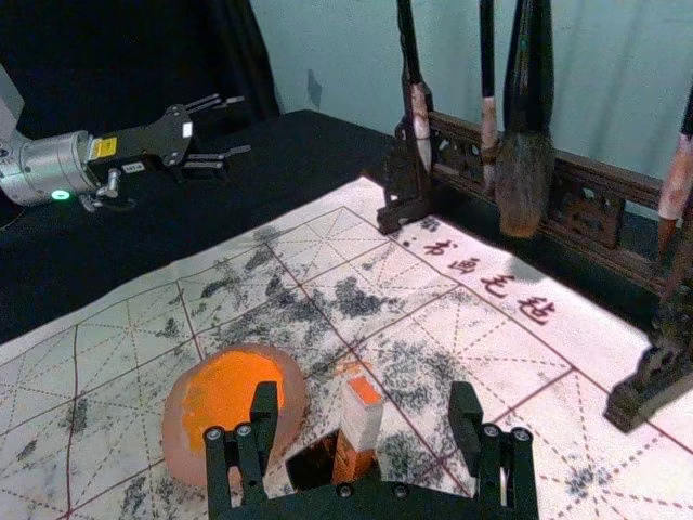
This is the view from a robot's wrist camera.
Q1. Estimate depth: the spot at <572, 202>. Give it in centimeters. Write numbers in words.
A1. twenty-five centimetres

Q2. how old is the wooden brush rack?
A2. Can't tell from the photo.

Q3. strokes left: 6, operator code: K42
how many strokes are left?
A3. There are 6 strokes left.

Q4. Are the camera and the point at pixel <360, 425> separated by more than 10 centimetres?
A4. yep

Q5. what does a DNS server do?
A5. Translates domain names into IP addresses.

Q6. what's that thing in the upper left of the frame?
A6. It's a silver and black robot arm with a gripper on the end.

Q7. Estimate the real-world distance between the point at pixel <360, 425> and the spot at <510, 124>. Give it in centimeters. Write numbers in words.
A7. eighteen centimetres

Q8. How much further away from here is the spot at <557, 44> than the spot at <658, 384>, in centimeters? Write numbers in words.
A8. fifteen centimetres

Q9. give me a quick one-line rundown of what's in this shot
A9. A gripper's two black fingers sit over a white calligraphy mat with an orange-filled round dish and an orange-and-white block-like object, with a rack of hanging brushes at right and another robot arm at left.

